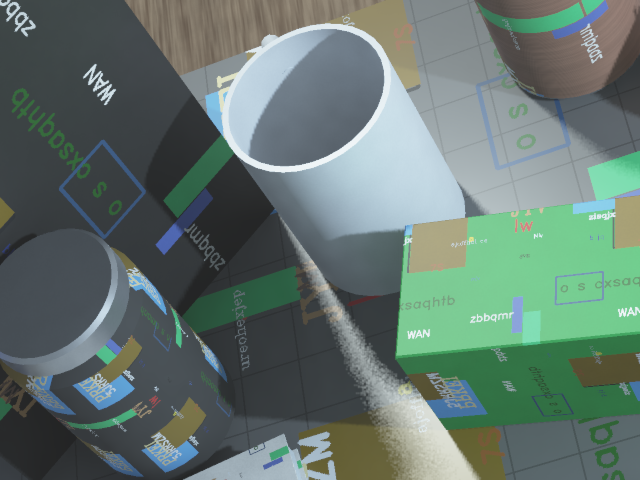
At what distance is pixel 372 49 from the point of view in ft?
2.523

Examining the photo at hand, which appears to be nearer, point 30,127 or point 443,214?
point 30,127

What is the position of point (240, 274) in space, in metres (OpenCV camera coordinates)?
(-0.040, 0.018, 0.865)

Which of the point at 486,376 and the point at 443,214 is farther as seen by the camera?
the point at 443,214

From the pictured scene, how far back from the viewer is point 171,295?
2.793ft

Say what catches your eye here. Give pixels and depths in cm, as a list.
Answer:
- jar (111, 357): 72.8 cm

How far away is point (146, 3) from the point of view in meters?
2.179

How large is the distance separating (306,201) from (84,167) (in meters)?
0.102

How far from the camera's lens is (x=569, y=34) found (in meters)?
0.801

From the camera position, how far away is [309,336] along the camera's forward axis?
0.829 meters

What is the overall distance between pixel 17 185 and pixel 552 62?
0.859 ft

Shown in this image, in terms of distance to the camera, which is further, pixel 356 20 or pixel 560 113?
pixel 356 20

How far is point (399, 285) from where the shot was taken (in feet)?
2.690

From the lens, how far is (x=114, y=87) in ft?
2.503

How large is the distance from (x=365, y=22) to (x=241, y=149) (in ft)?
0.594

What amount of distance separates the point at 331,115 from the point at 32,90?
164mm

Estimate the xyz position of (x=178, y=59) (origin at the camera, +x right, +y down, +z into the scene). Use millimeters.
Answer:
(-175, -223, 2105)

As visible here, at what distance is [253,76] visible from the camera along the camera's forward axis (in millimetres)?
789
